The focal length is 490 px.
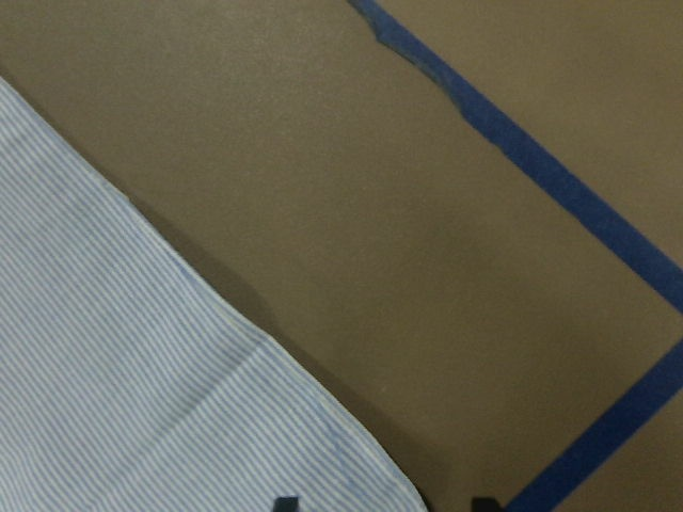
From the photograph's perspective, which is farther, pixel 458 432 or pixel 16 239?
pixel 16 239

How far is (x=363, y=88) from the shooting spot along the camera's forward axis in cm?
17.2

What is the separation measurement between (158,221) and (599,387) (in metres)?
0.158

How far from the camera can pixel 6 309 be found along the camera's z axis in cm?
18.7

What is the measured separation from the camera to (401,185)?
6.55 inches

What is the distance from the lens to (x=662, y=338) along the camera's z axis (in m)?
0.148

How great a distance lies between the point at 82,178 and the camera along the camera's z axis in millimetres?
186

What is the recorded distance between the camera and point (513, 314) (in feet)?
0.513

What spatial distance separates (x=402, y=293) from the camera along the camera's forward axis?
0.163m

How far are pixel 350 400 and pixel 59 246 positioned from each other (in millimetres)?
122

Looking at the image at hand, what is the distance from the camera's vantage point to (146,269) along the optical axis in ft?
0.583

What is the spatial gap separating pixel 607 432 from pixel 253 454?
0.111 m

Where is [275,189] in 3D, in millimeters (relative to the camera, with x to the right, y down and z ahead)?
(-24, -23, 174)

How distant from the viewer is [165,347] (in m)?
0.174

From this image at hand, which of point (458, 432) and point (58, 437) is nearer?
point (458, 432)

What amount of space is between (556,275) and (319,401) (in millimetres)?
86

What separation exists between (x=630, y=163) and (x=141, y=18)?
0.598ft

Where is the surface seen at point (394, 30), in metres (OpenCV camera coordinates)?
(0.018, -0.078, 0.172)

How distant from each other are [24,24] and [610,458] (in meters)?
0.266

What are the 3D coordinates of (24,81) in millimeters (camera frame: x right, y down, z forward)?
(-128, -69, 197)
